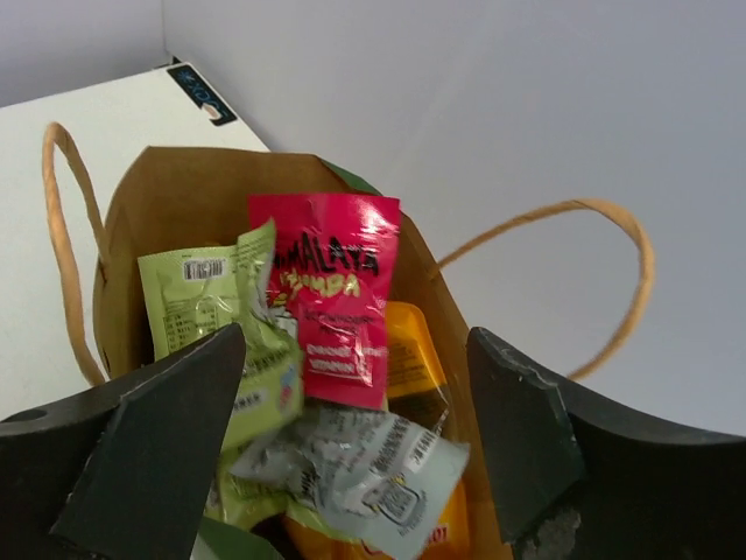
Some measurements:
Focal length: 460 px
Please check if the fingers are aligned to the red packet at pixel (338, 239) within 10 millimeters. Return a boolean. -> false
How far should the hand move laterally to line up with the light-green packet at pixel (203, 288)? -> 74 millimeters left
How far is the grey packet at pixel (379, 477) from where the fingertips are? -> ~62 millimeters
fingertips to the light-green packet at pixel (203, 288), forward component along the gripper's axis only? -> ~53 millimeters
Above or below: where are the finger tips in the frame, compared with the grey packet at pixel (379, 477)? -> above
